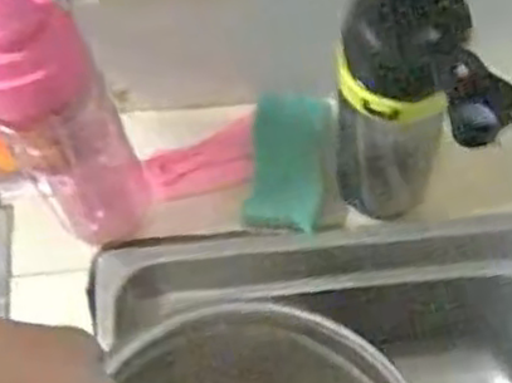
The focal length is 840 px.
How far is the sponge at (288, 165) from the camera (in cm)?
69.3
